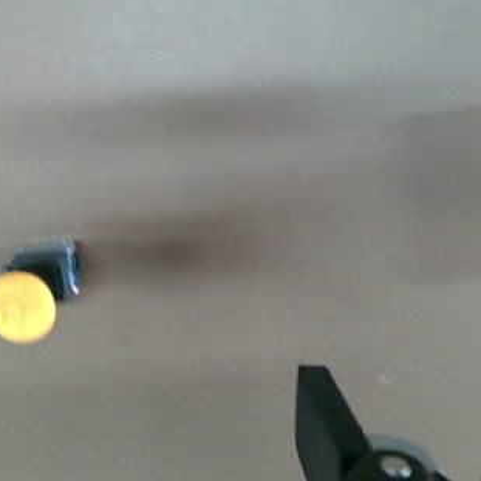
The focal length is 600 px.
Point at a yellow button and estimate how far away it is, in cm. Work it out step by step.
Position in the image: (19, 303)
Edge pixels: (19, 271), (19, 342)
Apparent span = 342 - 271 = 71 px
Physical span: about 3.9 cm
Depth = focal length * physical span / apparent span = 600 * 3.9 / 71 = 33.0 cm
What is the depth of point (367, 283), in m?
0.387
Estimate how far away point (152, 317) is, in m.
0.399
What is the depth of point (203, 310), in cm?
39.6
